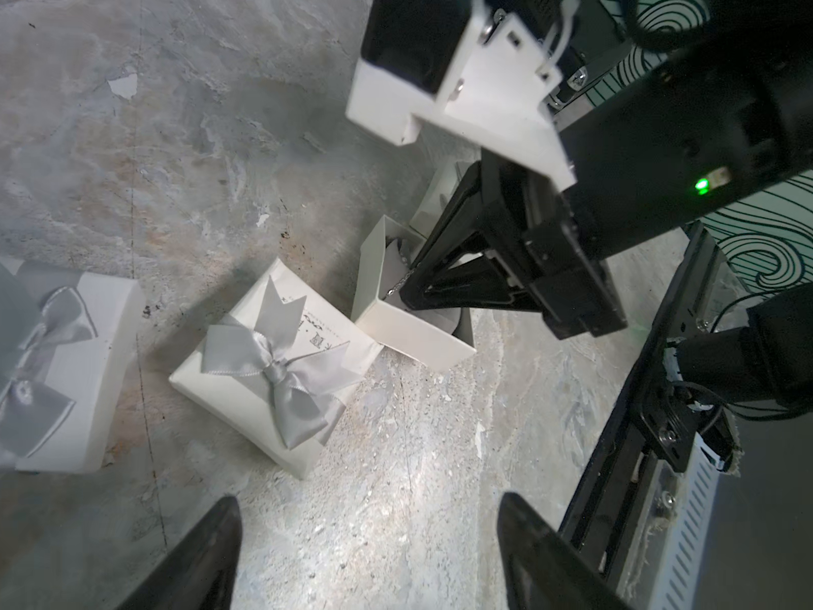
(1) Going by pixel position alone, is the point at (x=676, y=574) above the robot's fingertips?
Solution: no
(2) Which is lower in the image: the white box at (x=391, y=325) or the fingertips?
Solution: the fingertips
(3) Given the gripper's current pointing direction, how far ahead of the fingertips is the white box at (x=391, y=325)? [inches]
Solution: 4.3 in
